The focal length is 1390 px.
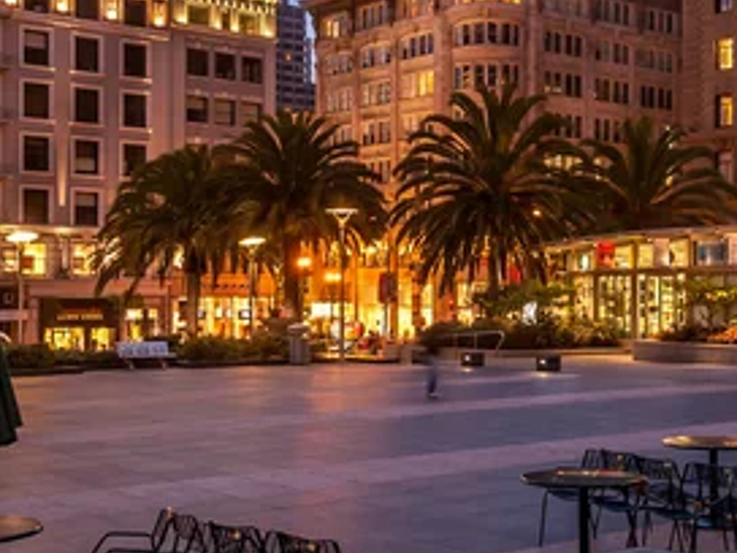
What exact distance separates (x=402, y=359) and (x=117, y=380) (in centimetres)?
1377

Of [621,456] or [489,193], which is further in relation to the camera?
[489,193]

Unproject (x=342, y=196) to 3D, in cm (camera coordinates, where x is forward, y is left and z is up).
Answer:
(5189, 94, 299)

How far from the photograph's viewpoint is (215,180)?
52282 mm

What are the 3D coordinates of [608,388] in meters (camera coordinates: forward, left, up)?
(32.79, -5.68, -2.66)

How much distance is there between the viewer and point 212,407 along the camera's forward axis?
27.8 m

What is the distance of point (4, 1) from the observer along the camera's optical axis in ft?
255

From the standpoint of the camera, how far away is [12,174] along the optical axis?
76787mm

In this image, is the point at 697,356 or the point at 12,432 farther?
the point at 697,356

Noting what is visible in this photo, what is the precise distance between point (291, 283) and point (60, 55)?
33063 millimetres

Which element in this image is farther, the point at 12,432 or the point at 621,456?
the point at 621,456

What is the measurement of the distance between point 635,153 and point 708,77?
2117 cm

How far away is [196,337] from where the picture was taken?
45619mm

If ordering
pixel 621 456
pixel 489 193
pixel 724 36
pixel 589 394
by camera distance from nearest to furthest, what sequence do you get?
1. pixel 621 456
2. pixel 589 394
3. pixel 489 193
4. pixel 724 36

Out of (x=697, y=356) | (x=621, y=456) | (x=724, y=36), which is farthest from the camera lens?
(x=724, y=36)

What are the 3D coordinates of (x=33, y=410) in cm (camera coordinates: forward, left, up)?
(2739, 639, -255)

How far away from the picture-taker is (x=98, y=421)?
82.3 feet

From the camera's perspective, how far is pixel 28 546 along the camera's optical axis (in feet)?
44.0

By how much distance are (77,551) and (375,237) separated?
42.3 meters

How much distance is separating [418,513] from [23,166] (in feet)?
218

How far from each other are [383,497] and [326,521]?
1.63m

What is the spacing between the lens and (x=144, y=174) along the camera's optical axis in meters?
55.9

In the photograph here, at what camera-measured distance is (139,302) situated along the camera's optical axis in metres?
78.4
